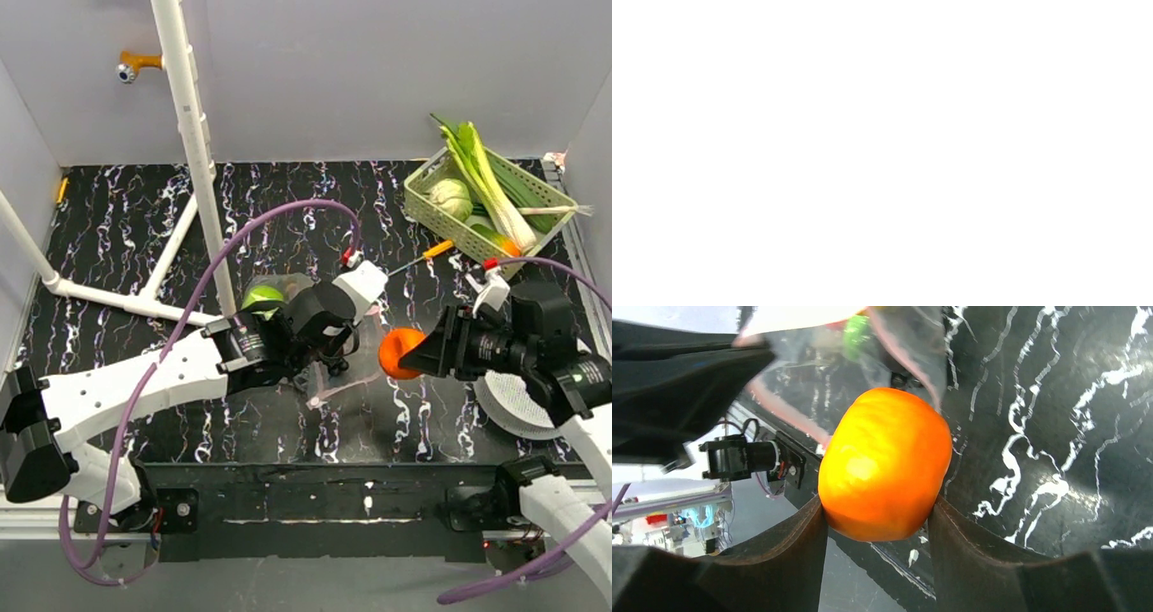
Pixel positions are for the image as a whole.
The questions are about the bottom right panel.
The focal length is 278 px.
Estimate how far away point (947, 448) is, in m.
0.125
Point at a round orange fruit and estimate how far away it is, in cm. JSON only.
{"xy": [886, 462], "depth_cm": 11.0}
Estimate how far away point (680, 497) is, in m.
0.741
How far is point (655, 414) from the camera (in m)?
0.162
